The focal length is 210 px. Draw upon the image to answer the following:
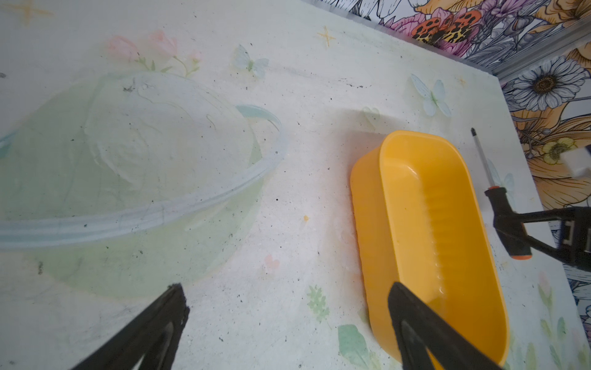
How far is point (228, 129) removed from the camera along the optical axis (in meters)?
0.23

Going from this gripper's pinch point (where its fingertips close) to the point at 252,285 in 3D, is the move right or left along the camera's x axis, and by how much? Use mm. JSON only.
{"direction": "left", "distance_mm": 35}

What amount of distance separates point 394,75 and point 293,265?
36.3cm

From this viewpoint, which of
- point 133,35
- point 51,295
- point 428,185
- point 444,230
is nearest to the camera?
point 51,295

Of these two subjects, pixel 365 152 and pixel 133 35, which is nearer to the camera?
pixel 133 35

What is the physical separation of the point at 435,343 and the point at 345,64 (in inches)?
13.70

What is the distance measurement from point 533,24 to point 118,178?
2.750 ft

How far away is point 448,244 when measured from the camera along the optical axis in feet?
0.96

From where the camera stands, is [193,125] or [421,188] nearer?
[193,125]

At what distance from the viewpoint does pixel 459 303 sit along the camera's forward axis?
0.28m

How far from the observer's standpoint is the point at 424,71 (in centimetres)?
42.6

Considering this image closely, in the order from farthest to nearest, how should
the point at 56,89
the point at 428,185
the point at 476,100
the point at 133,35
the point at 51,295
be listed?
the point at 476,100
the point at 428,185
the point at 133,35
the point at 56,89
the point at 51,295

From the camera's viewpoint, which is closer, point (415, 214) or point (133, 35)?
point (133, 35)

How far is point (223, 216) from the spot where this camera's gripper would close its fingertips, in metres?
0.13

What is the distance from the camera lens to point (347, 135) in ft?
0.97

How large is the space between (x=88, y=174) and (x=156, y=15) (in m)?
0.17

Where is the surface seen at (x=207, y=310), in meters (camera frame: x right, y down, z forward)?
(-0.072, 0.107, 0.181)

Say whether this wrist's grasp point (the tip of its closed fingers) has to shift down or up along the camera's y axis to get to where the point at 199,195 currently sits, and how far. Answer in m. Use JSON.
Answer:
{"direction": "up", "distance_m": 0.036}

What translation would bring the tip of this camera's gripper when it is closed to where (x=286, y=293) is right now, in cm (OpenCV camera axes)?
(-0.2, 5.8, 11.7)

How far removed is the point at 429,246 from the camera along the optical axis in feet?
1.01

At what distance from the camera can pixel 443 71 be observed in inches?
18.00

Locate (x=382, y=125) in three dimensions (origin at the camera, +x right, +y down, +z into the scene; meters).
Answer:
(0.151, -0.080, 0.334)

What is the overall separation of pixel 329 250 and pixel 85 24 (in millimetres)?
327

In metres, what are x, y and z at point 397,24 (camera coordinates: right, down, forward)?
(0.226, -0.302, 0.432)

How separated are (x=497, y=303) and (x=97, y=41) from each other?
502mm

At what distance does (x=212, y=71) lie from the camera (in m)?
0.24

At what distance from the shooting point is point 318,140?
0.27 meters
